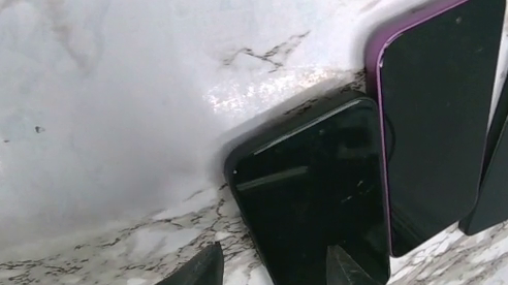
### Estimate depth: the black phone located at (306, 182).
17.6cm

### How should I move, left or right, to get my gripper in line with the black phone located at (306, 182)?
right

